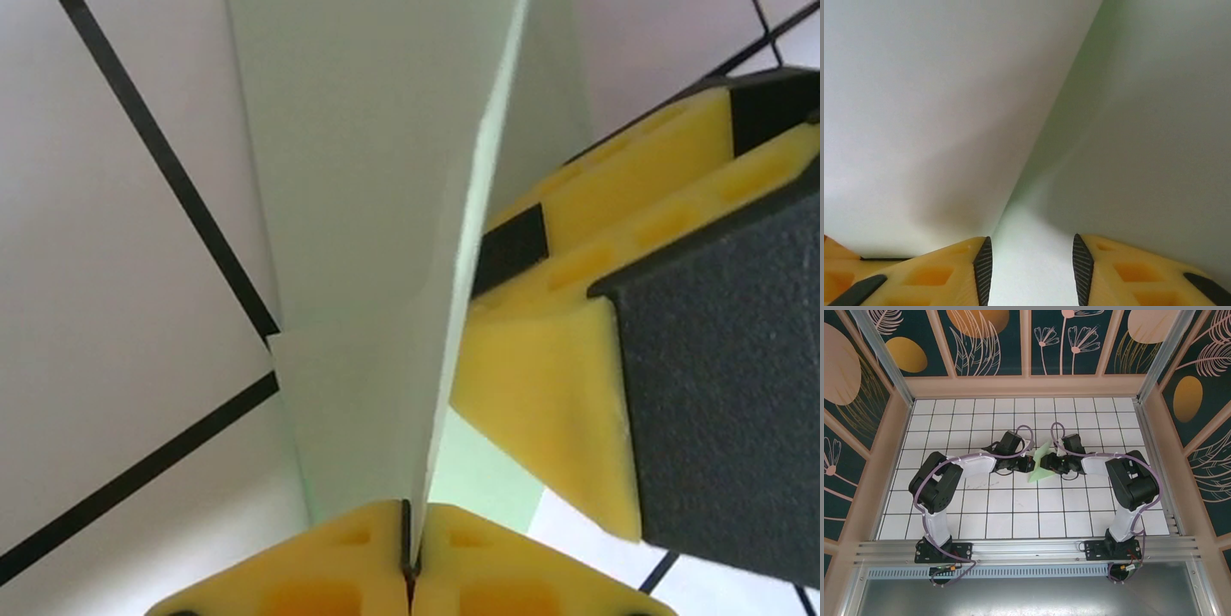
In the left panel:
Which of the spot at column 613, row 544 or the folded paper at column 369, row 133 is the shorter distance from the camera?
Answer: The folded paper at column 369, row 133
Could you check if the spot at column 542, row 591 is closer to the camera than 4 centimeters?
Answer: No
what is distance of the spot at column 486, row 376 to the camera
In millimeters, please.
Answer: Around 102 millimeters
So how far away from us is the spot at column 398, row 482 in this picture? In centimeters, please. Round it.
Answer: Around 14 centimeters
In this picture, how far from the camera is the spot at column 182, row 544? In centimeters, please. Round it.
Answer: Around 12 centimeters
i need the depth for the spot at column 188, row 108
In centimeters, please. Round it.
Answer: Around 12 centimeters
